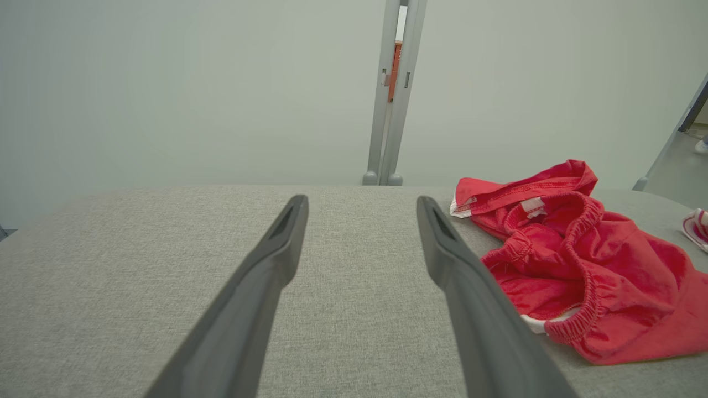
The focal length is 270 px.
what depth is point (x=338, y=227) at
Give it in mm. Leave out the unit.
305

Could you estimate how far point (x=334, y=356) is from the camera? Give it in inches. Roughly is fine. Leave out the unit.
7

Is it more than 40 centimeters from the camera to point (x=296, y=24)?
Yes.

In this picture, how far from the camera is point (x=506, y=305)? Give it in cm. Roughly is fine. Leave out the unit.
6

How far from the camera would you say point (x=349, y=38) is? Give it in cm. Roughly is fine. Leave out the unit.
57

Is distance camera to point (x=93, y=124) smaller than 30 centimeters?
No.

